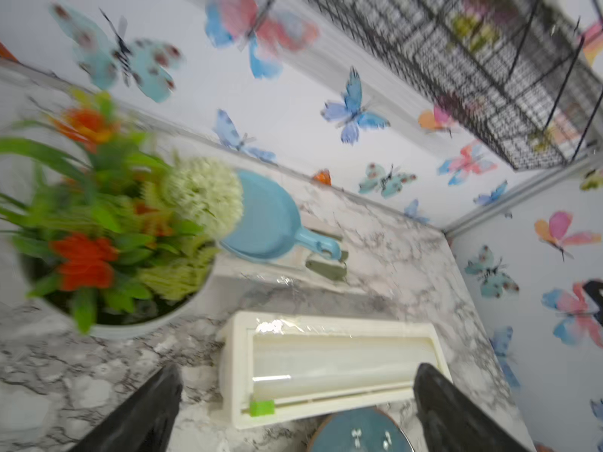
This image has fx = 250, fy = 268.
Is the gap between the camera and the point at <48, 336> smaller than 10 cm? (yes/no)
No.
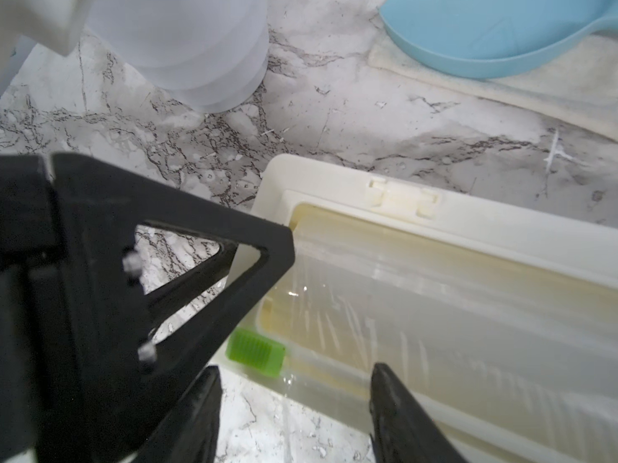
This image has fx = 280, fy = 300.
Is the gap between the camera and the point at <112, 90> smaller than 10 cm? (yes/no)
No.
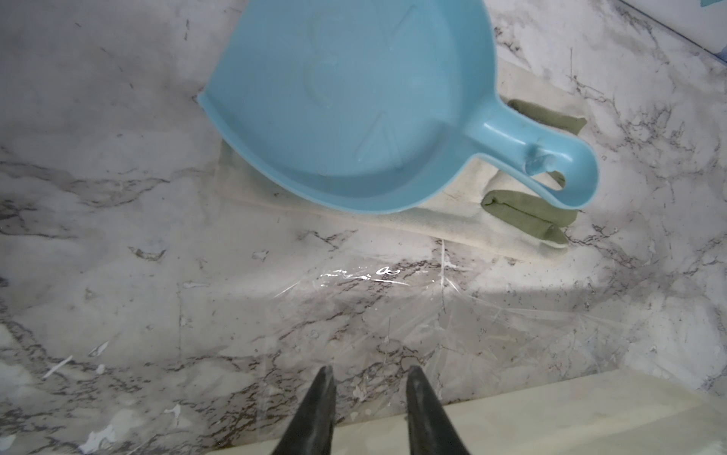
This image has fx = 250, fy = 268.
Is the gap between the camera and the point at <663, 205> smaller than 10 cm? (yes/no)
No.
